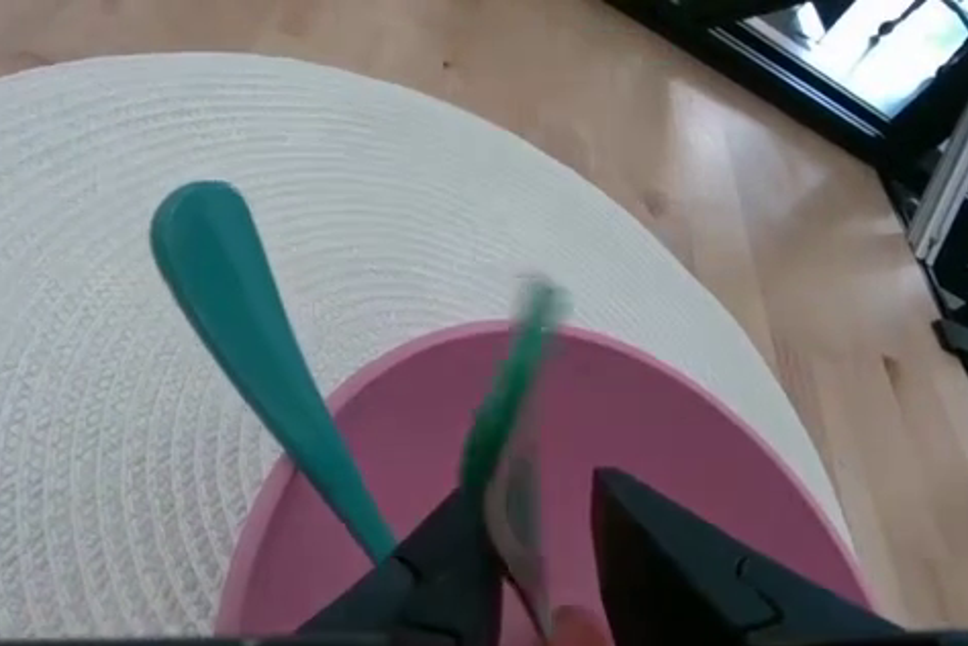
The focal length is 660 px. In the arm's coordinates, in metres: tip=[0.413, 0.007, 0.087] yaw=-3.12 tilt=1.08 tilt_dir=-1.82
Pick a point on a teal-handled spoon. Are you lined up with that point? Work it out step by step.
Teal-handled spoon: pixel (250, 336)
Going straight down, the gripper lands at: (369, 634)
Error right in the image ≈ -0.051 m
Error up in the image ≈ 0.010 m
Image right, in the arm's axes = (cos(yaw), sin(yaw)) = (cos(-3.12), sin(-3.12)) = (-1.000, -0.022)
Image up, in the arm's axes = (-sin(yaw), cos(yaw)) = (0.022, -1.000)
Move = error right · image right + error up · image up = -0.051 · (-1.000, -0.022) + 0.010 · (0.022, -1.000) = (0.051, -0.009) m
New position = tip + move = (0.413, 0.007) + (0.051, -0.009) = (0.464, -0.002) m
Length of the move = √(0.051² + (-0.009)²) = 0.052 m
Lined up (within 0.02 m)? 0.052 ≥ 0.02, so no
